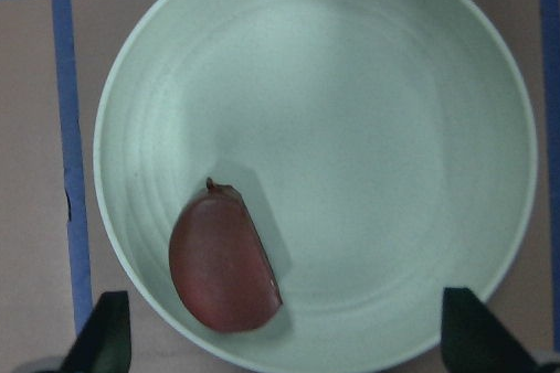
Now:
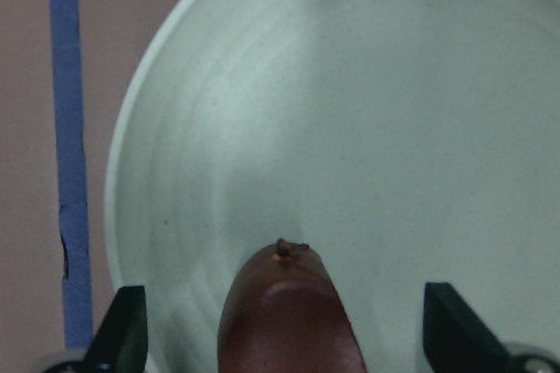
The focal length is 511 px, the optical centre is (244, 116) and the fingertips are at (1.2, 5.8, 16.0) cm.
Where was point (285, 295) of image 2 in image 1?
[213, 218]
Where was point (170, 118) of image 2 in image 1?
[135, 103]
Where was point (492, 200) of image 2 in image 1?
[353, 150]
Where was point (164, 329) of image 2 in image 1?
[136, 246]
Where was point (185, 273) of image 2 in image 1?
[150, 209]
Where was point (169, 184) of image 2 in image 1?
[137, 149]
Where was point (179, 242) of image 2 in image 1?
[146, 188]
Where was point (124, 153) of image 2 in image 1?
[104, 125]
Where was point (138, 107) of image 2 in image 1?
[112, 95]
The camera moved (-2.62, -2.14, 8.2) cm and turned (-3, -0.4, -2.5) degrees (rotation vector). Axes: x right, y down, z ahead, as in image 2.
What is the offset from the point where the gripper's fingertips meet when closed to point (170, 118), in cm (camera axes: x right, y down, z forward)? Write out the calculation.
Same point in image 1: (135, 103)
Lens distortion: small
Corrected for the turn = (135, 103) rotated by (3, 0.4, 2.5) degrees = (140, 72)
Parallax in y = 72 − 118 = -46 px
Pixels from centre = 72 − 116 = -44 px
Depth = (focal length × move down − pixels from centre × move ahead) / parallax = (511 × (-2.14) − (-44) × 8.2) / (-46) = (-1093.54 − (-360.8)) / (-46) = -732.74 / (-46) = 15.9 cm
Right of the camera = (x − centre x) × depth / focal length = (170 − 244) × 15.9 / 511 = -2.3 cm
Down from the camera = (y − centre y) × depth / focal length = (118 − 116) × 15.9 / 511 = 0.1 cm
Offset = (right, down, depth) − fingertips = (-2.3, 0.1, 15.9) − (1.2, 5.8, 16.0) = (-3.5, -5.7, -0.1) cm
Between the fingers? no
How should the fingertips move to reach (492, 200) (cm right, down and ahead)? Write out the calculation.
Same point in image 1: (353, 150)
Lens distortion: small
Corrected for the turn = (353, 150) rotated by (3, 0.4, 2.5) degrees = (355, 128)
Parallax in x = 355 − 492 = -137 px
Pixels from centre = 355 − 244 = 111 px
Depth = (focal length × move right − pixels from centre × move ahead) / parallax = (511 × (-2.62) − 111 × 8.2) / (-137) = (-1338.82 − 910.2) / (-137) = -2249.02 / (-137) = 16.4 cm
Right of the camera = (x − centre x) × depth / focal length = (492 − 244) × 16.4 / 511 = 8.0 cm
Down from the camera = (y − centre y) × depth / focal length = (200 − 116) × 16.4 / 511 = 2.7 cm
Offset = (right, down, depth) − fingertips = (8.0, 2.7, 16.4) − (1.2, 5.8, 16.0) = (6.8, -3.1, 0.4) cm
Between the fingers? no
